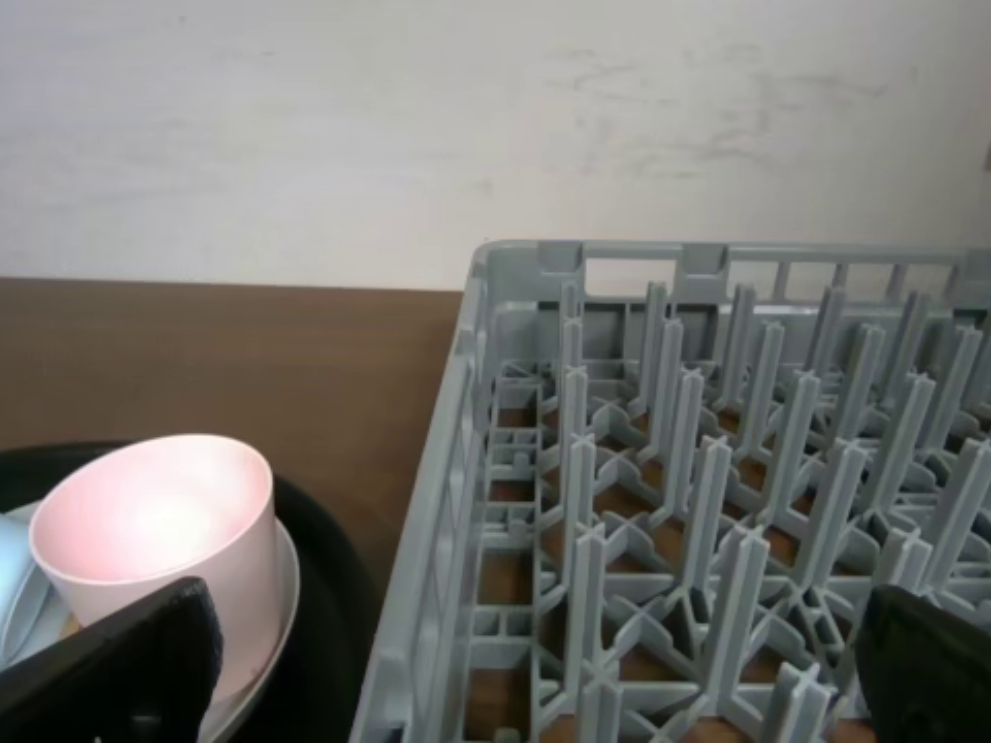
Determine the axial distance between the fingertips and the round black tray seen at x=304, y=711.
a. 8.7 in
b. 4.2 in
b
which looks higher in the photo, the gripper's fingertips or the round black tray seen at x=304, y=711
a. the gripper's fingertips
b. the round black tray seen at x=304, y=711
a
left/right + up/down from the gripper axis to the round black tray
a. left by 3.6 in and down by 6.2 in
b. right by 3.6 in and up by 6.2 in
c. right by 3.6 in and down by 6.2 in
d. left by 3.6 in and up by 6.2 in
a
